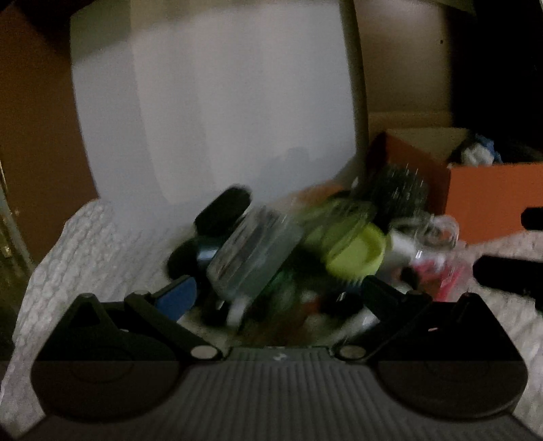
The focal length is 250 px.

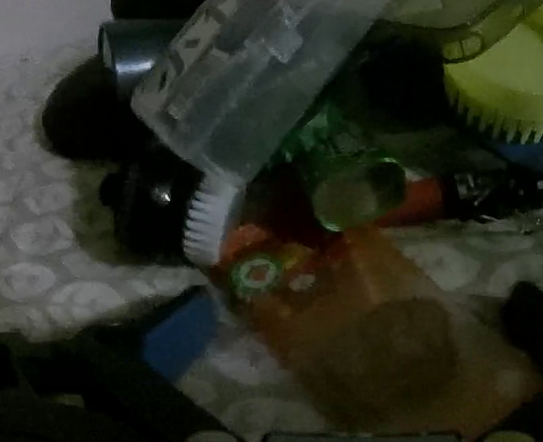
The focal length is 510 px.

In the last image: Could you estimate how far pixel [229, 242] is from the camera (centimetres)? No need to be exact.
17 centimeters
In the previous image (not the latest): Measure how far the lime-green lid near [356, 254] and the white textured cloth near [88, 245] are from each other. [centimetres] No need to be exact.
39 centimeters
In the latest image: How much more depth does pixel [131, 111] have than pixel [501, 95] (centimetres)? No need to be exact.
3 centimeters
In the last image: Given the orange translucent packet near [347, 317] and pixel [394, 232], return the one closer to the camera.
the orange translucent packet near [347, 317]
